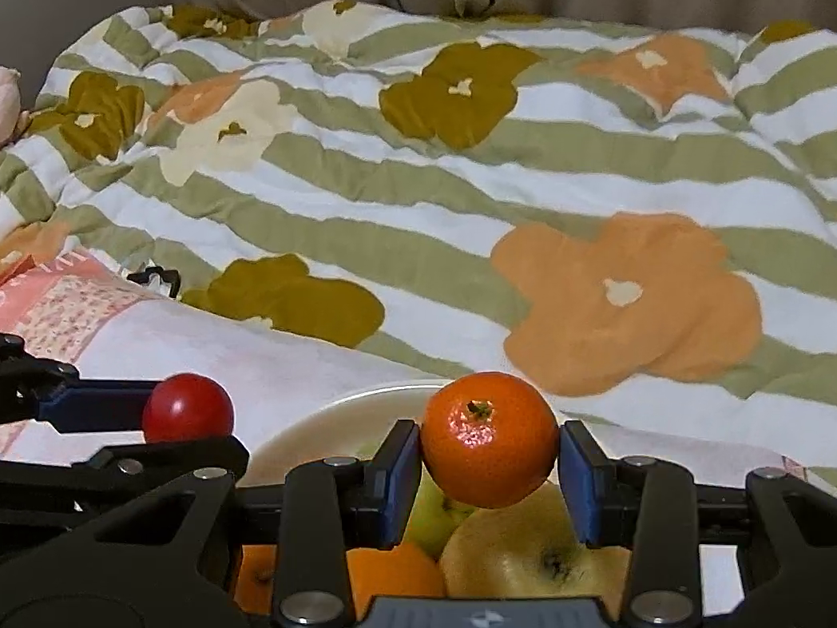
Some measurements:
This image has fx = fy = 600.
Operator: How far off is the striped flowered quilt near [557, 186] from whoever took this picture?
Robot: 69 centimetres
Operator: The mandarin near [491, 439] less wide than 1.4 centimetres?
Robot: No
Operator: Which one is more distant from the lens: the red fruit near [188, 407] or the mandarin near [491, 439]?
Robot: The red fruit
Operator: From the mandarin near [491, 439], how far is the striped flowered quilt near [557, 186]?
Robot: 59 centimetres
